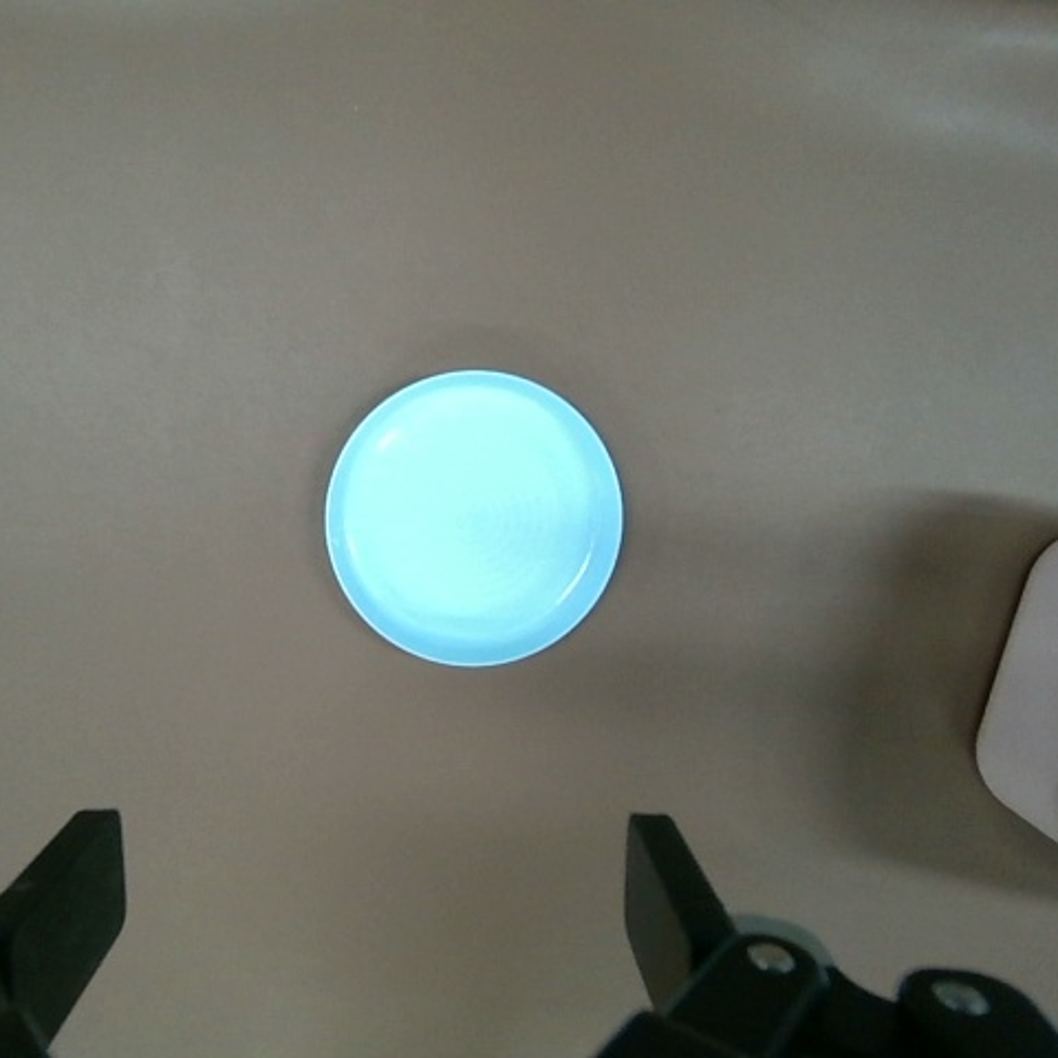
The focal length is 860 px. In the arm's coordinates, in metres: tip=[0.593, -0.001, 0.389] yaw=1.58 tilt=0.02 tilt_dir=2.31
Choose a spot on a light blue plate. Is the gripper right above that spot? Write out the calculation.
Light blue plate: at (477, 514)
Going straight down, the gripper lands at: (404, 589)
Offset right in the picture ~ 0.047 m
Offset up in the picture ~ 0.048 m
Picture right, in the arm's axes = (cos(yaw), sin(yaw)) = (cos(1.58), sin(1.58)) = (-0.009, 1.000)
Picture up, in the arm's axes = (-sin(yaw), cos(yaw)) = (-1.000, -0.009)
Move = offset right * picture right + offset up * picture up = 0.047 * (-0.009, 1.000) + 0.048 * (-1.000, -0.009) = (-0.048, 0.047) m
Goal = tip + move = (0.593, -0.001) + (-0.048, 0.047) = (0.545, 0.046) m
Length of the move = sqrt((-0.048)**2 + 0.047**2) = 0.067 m
Lined up (within 0.02 m)? 0.067 >= 0.02, so no
